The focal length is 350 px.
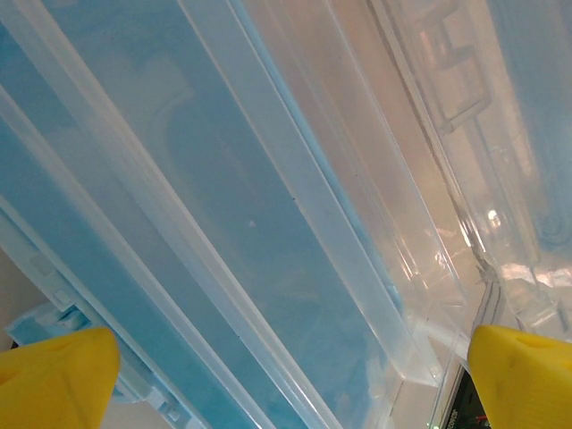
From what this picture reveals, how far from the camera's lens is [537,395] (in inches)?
2.72

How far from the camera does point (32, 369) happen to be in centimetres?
6.9

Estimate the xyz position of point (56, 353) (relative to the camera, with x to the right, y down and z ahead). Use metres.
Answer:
(-0.051, 0.031, 0.076)

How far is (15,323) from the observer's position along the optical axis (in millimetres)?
156

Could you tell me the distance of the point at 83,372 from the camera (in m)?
0.08

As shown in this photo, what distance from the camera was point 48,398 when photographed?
70 mm

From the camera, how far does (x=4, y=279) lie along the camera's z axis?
0.16 metres

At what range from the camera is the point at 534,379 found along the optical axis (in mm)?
70

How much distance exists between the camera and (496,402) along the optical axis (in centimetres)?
8.3

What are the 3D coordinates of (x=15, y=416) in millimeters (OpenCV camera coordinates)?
(-48, 36, 62)

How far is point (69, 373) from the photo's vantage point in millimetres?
76

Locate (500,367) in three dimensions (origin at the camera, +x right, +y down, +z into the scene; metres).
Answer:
(0.050, 0.036, 0.081)
